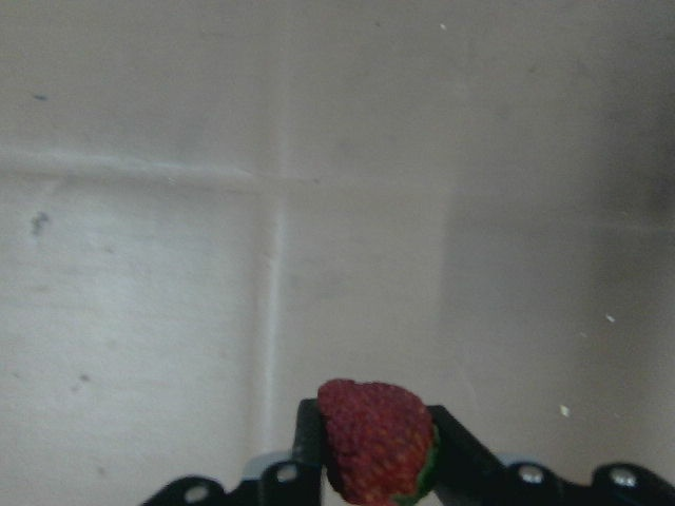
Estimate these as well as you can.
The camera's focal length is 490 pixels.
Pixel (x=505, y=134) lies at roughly 24 centimeters from the camera.
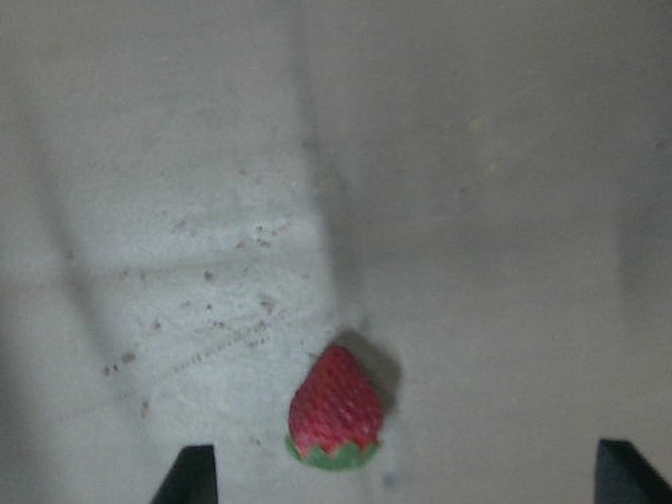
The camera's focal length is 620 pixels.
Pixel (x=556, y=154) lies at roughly 19 centimeters from the camera.
